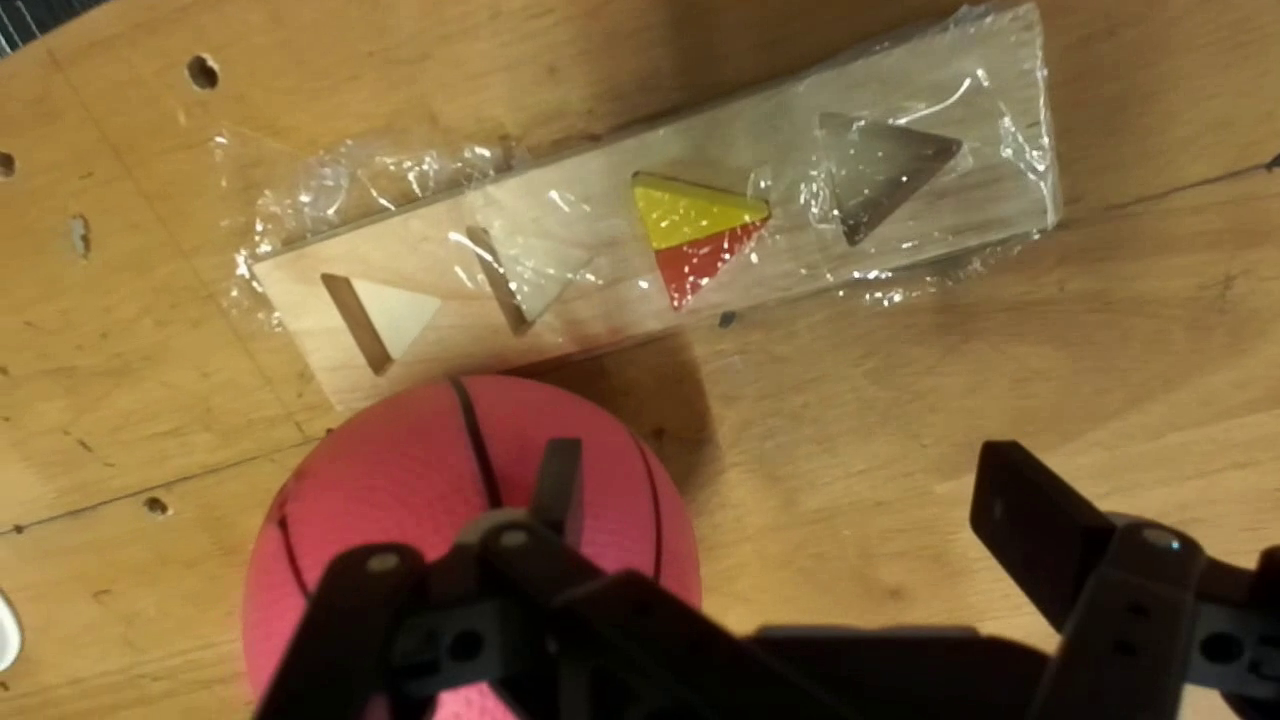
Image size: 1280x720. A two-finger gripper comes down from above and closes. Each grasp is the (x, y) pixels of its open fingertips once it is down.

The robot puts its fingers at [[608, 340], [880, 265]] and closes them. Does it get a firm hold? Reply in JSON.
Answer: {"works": false, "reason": "slips"}

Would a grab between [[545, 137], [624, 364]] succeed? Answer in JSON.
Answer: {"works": false, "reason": "misses"}

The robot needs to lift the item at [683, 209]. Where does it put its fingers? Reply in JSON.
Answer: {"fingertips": [[590, 210], [806, 228]]}

